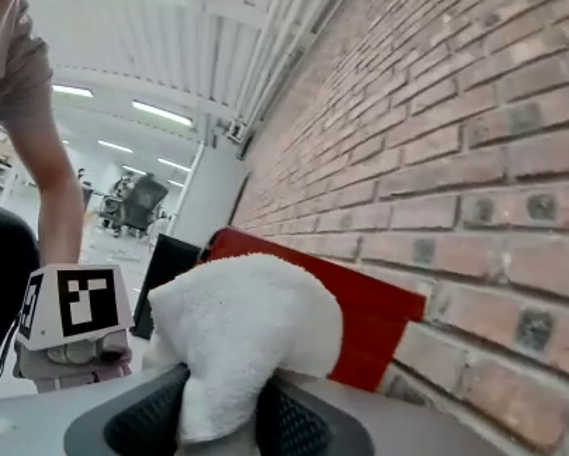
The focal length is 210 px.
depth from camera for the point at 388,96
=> Close to 49.6 centimetres.
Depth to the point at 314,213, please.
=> I'd say 64.9 centimetres.
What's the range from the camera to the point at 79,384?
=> The depth is 8.8 centimetres.
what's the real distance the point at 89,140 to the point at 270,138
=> They're about 477.4 centimetres apart.
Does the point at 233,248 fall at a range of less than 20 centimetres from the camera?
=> yes
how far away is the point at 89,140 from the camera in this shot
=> That's 354.5 centimetres.
